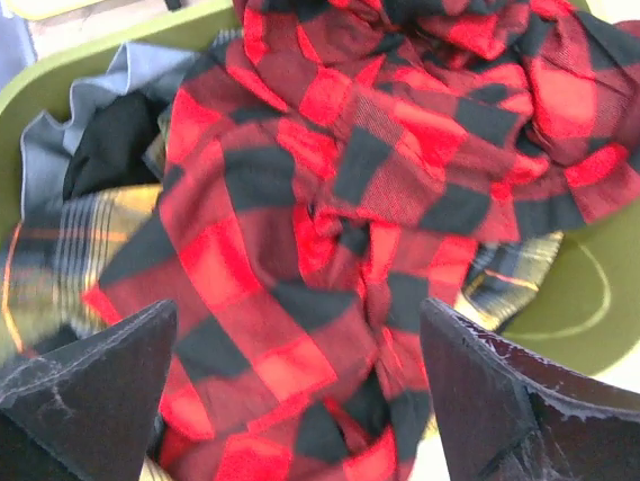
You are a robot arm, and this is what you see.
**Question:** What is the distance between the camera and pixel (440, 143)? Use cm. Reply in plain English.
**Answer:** From where the picture was taken, pixel (440, 143) is about 22.9 cm away.

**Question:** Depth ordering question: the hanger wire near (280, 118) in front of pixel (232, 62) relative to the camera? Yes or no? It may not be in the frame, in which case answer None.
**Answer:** None

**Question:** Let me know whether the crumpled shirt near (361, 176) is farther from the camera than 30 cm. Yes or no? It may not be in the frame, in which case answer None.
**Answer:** No.

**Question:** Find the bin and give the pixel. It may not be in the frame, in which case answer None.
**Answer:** (586, 288)

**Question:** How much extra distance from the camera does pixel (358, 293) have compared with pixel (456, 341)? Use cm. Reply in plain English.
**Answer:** The camera's distance to pixel (358, 293) is greater than its distance to pixel (456, 341) by 12.8 cm.

